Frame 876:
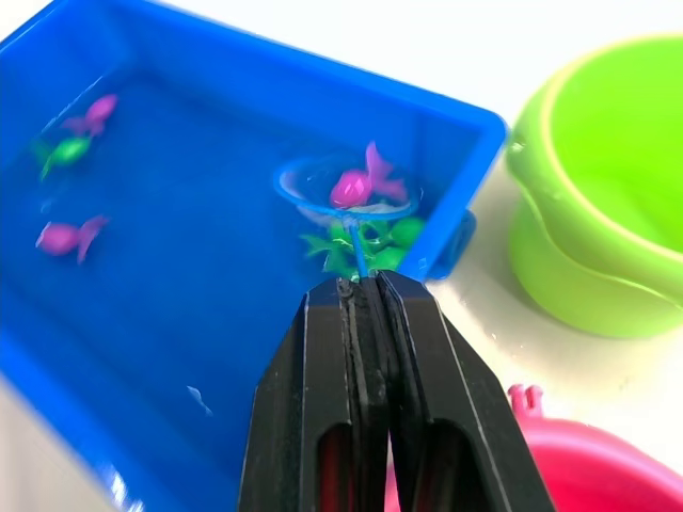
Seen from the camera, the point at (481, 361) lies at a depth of 0.064 m.
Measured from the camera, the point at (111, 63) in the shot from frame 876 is 0.300 m away.
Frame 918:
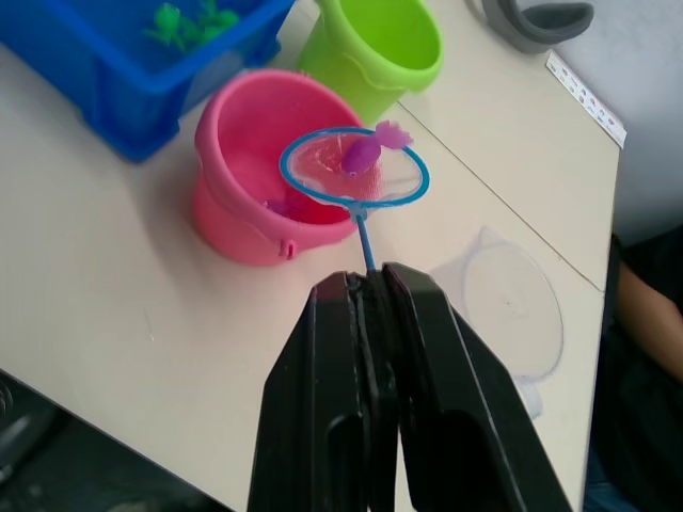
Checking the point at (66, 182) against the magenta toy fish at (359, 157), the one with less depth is the magenta toy fish at (359, 157).
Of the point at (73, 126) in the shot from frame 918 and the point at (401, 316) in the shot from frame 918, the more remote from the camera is the point at (73, 126) in the shot from frame 918.
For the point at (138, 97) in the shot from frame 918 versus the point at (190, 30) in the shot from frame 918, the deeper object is the point at (190, 30) in the shot from frame 918.
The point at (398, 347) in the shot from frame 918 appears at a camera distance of 0.070 m.
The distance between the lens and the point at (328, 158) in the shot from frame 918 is 0.222 m.
